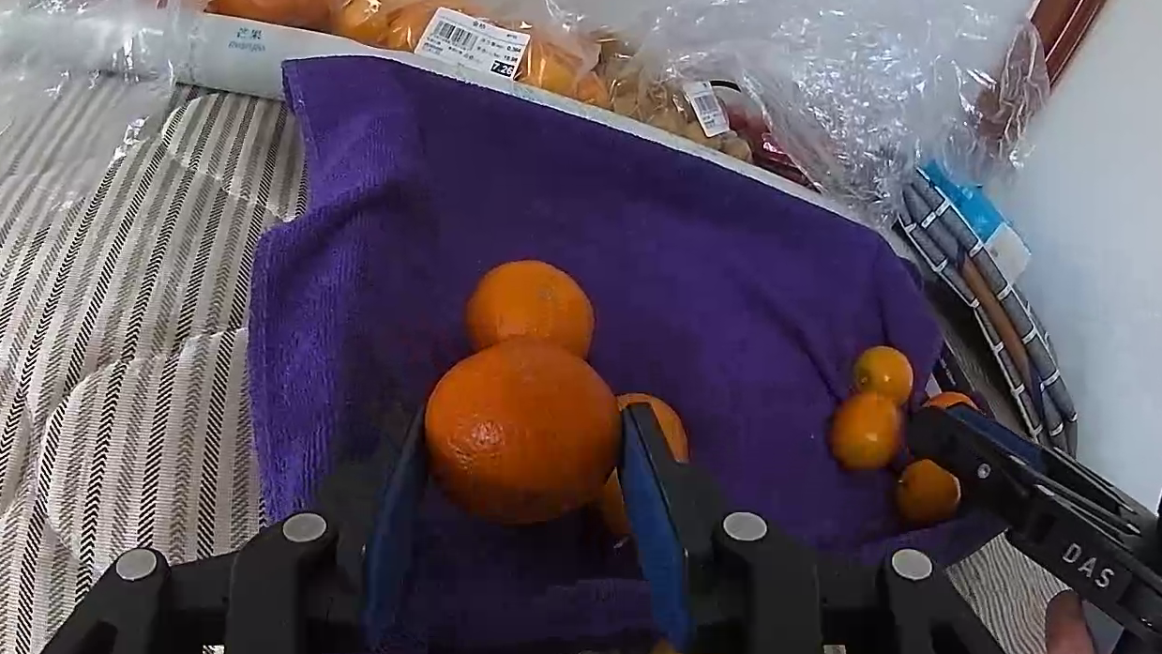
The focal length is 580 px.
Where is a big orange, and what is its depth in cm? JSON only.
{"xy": [519, 425], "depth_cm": 10.2}
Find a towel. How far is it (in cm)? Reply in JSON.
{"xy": [737, 298], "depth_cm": 26.3}
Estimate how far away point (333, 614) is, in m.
0.06
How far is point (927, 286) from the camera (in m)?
0.40
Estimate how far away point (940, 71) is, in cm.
30.5
